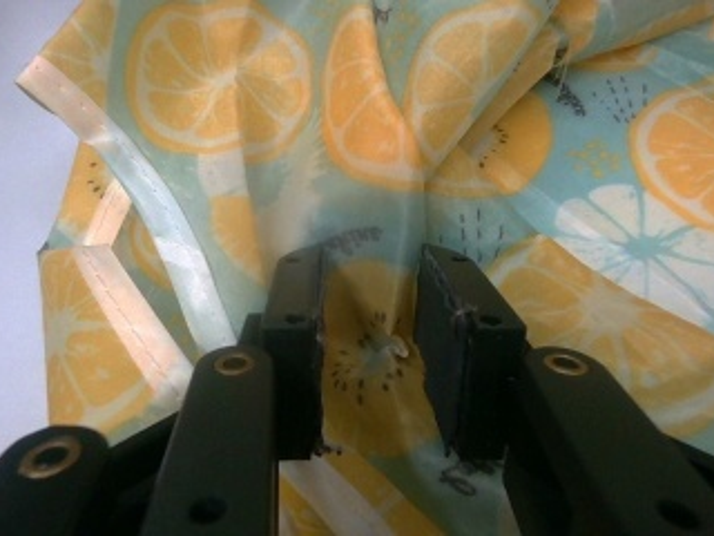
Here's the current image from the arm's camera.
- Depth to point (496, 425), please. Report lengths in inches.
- Around 3.0 in.
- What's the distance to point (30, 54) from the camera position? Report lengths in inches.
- Around 6.9 in.
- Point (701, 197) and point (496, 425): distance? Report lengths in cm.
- Around 9.6 cm.
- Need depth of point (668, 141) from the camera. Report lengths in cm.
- Around 13.8 cm.
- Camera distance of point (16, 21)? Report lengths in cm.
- Around 18.5 cm.
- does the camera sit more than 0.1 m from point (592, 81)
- Yes.
